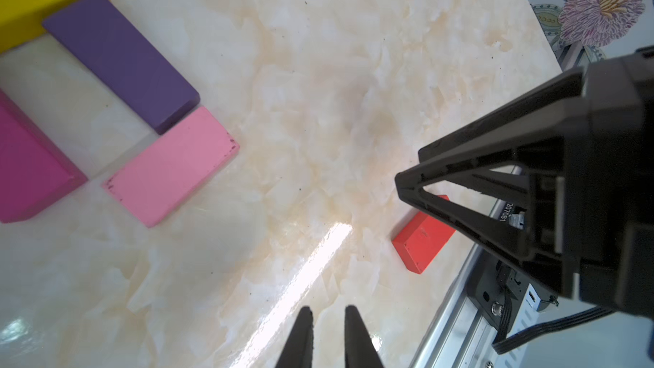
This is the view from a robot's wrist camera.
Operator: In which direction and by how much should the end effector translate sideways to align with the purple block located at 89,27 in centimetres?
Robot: left 11.3 cm
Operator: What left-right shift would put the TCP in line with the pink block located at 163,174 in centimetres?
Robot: left 8.4 cm
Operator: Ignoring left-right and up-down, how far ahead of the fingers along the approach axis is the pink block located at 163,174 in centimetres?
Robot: approximately 4.9 cm
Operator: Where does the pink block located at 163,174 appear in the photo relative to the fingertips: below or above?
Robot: above
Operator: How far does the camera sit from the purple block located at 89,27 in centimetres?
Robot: approximately 11.4 cm
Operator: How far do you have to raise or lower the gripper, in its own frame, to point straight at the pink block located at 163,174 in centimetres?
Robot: up 3.6 cm
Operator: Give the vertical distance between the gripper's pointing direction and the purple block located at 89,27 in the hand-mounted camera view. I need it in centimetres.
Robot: up 9.8 cm
